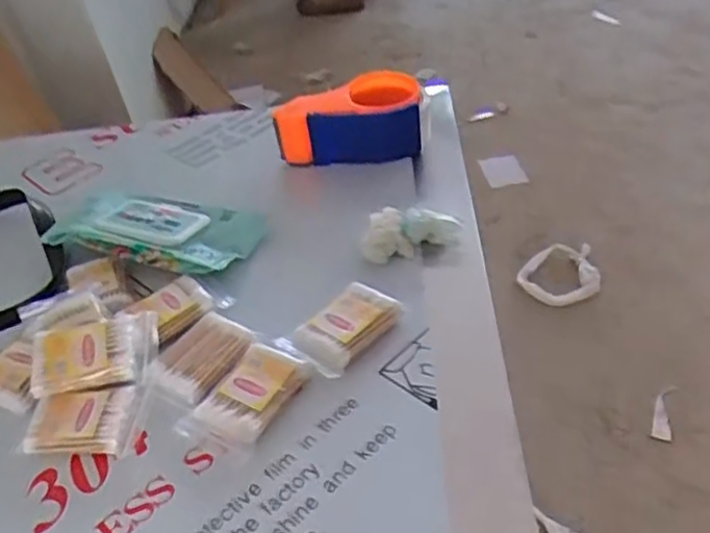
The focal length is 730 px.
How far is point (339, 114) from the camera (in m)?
0.759
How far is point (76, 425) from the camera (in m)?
0.523
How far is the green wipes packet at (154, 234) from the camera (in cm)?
70.0
